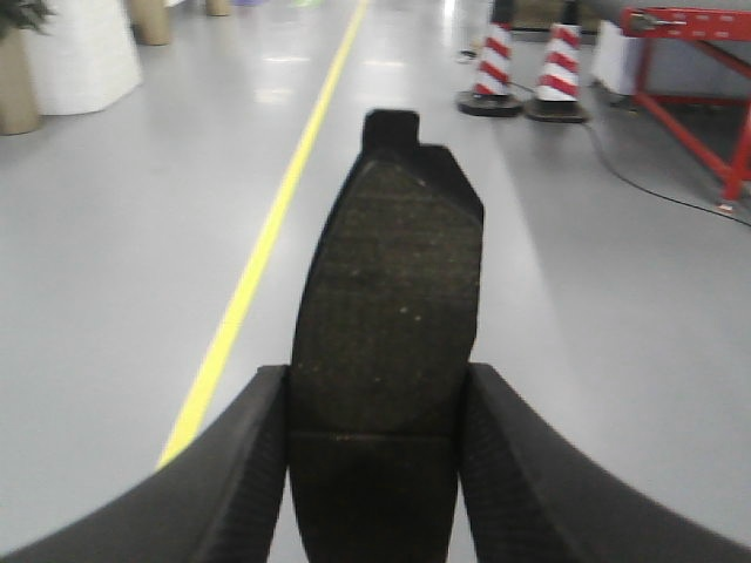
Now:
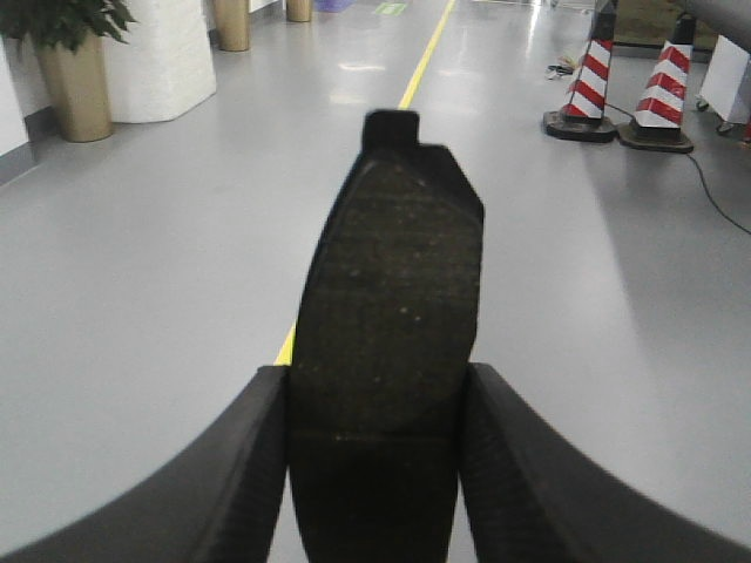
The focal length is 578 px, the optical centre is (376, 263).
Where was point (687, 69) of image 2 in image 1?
[577, 47]
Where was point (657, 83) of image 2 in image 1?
[553, 61]
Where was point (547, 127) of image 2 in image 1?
[460, 105]
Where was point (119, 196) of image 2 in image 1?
[55, 183]
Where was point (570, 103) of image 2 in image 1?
[479, 83]
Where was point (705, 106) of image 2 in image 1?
[598, 82]
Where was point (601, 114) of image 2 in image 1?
[506, 91]
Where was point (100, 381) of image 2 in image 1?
[61, 342]
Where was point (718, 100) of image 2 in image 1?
[607, 75]
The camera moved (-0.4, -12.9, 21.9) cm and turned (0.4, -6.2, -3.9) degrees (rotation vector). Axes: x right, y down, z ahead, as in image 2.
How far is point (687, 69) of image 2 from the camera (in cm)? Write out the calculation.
Same point in image 1: (577, 47)
Lens distortion: small
Without the rotation = (577, 47) rotated by (-0.4, 6.2, 3.9) degrees = (665, 59)
Shift in x = 665 - 687 = -22 px
Pixels from centre = 665 - 376 = 289 px
Depth = (focal length * move right - pixels from centre * move ahead) / shift = (578 * (-0.4) - 289 * 21.9) / (-22) = (-231.2 - 6329.1) / (-22) = -6560.3 / (-22) = 298.2 cm
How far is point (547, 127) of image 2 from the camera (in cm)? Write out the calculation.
Same point in image 1: (460, 105)
Lens distortion: small
Without the rotation = (460, 105) rotated by (-0.4, 6.2, 3.9) degrees = (536, 114)
Shift in y = 114 - 127 = -13 px
Pixels from centre = 114 - 263 = -149 px
Depth = (focal length * move down - pixels from centre * move ahead) / shift = (578 * (-12.9) - (-149) * 21.9) / (-13) = (-7456.2 - (-3263.1)) / (-13) = -4193.1 / (-13) = 322.5 cm
